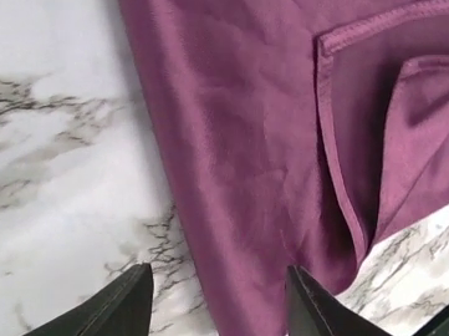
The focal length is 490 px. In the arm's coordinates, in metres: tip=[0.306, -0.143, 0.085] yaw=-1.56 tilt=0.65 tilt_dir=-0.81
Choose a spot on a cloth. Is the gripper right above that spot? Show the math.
Cloth: at (348, 69)
Going straight down, the gripper lands at: (141, 196)
Offset right in the image ≈ 0.100 m
Offset up in the image ≈ 0.044 m
Image right, in the arm's axes = (cos(yaw), sin(yaw)) = (cos(-1.56), sin(-1.56)) = (0.011, -1.000)
Image up, in the arm's axes = (-sin(yaw), cos(yaw)) = (1.000, 0.011)
Move = offset right × image right + offset up × image up = 0.100 × (0.011, -1.000) + 0.044 × (1.000, 0.011) = (0.045, -0.100) m
Target = tip + move = (0.306, -0.143) + (0.045, -0.100) = (0.351, -0.243) m
Length of the move = √(0.045² + (-0.100)²) = 0.110 m
Lined up (within 0.02 m)? 0.110 ≥ 0.02, so no
